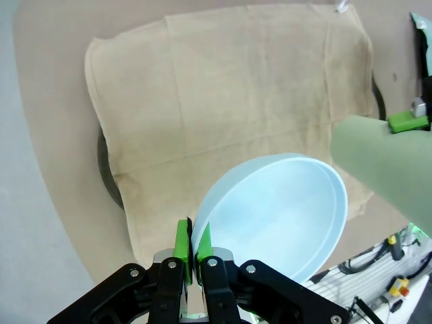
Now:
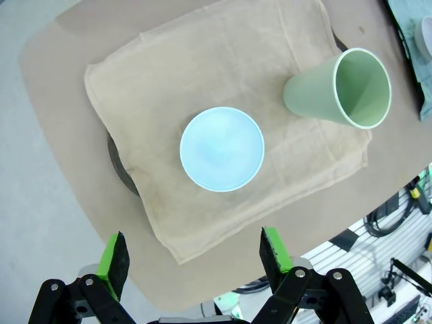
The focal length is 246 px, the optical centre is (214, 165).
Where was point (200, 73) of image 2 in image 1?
[224, 82]
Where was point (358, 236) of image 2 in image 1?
[329, 271]
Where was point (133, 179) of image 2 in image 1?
[119, 188]
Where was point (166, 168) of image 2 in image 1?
[160, 183]
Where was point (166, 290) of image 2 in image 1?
hidden
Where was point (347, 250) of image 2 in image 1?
[316, 282]
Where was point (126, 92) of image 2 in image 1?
[132, 83]
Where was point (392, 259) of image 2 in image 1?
[356, 298]
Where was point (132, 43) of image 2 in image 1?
[153, 25]
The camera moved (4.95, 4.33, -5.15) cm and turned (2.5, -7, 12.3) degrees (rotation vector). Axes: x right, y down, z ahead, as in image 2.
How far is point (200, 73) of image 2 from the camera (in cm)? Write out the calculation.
Same point in image 1: (224, 82)
Lens distortion: too large to triangulate
Depth by eye ≈ 35.1 cm
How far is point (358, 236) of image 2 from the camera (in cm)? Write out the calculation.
Same point in image 1: (329, 271)
Lens distortion: too large to triangulate
Depth by eye ≈ 61.5 cm
